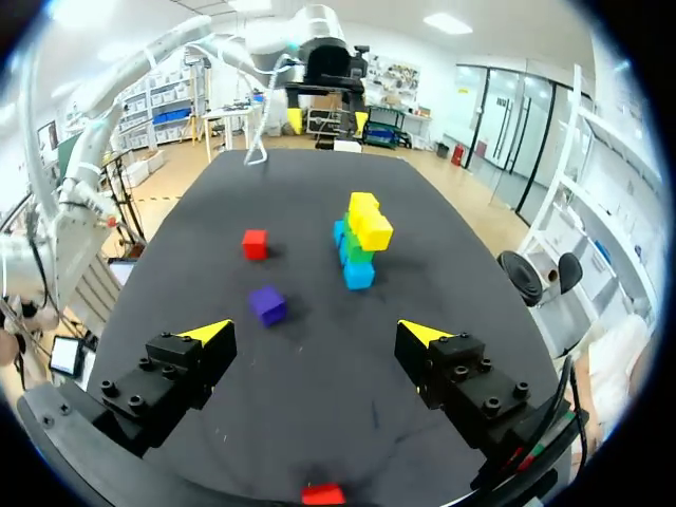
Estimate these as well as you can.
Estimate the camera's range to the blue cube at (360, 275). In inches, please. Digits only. 10.8
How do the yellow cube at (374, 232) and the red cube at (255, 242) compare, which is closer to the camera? yellow cube
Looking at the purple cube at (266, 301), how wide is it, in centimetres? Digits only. 3.4
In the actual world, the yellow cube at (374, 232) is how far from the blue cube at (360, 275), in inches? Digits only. 2.3
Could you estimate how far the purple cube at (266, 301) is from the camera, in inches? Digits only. 8.9
